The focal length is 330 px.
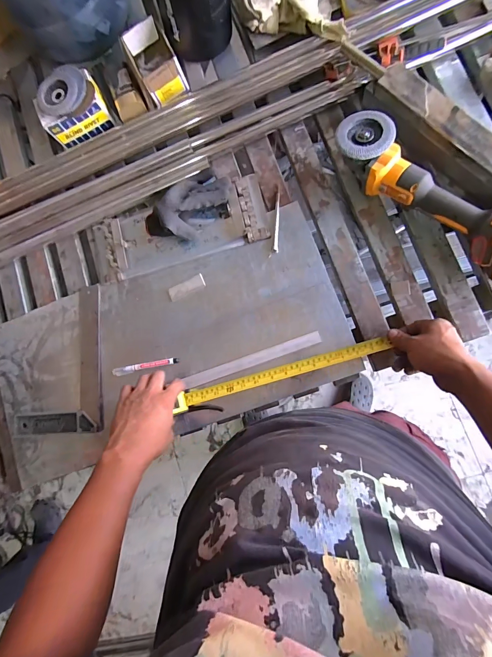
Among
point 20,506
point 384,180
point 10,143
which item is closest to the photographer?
point 384,180

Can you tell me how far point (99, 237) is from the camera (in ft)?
2.237

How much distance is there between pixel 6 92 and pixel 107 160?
0.301 m

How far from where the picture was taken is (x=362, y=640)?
21.7cm

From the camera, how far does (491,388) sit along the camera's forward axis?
1.307 ft

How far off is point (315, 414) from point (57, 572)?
0.353m

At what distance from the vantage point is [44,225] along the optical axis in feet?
2.244

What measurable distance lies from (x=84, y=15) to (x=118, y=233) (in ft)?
1.415

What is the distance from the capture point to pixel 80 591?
365 mm

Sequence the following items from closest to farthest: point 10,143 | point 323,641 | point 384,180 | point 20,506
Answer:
point 323,641, point 384,180, point 10,143, point 20,506

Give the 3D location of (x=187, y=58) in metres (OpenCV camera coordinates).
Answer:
(-0.119, -0.553, 0.671)

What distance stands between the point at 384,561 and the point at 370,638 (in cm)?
5.3

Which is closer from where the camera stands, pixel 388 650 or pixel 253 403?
pixel 388 650

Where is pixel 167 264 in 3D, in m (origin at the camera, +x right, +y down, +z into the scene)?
(-0.157, -0.128, 0.657)

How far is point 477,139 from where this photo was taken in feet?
1.705

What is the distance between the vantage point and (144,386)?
1.744ft

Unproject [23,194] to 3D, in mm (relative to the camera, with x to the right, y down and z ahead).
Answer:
(-493, -297, 726)

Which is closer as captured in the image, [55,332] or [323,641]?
[323,641]

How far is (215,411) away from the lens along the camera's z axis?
2.032ft

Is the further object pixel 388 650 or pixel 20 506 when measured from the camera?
pixel 20 506

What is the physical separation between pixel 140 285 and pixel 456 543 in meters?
0.612

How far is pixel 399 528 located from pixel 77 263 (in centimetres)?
72.0

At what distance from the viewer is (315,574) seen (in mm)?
246
